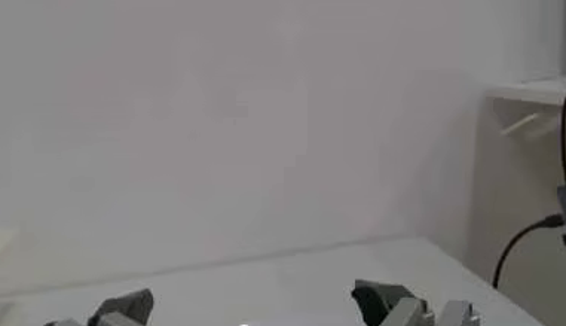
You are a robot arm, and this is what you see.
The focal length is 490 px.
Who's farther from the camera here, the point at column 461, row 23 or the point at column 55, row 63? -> The point at column 461, row 23
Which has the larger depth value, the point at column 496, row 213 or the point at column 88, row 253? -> The point at column 496, row 213
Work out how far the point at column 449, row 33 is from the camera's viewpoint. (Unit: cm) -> 77.2 cm
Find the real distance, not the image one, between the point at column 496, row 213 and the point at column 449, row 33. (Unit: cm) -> 30.9 cm
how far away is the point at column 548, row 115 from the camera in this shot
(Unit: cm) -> 74.9 cm
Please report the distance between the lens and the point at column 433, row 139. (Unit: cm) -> 80.4 cm
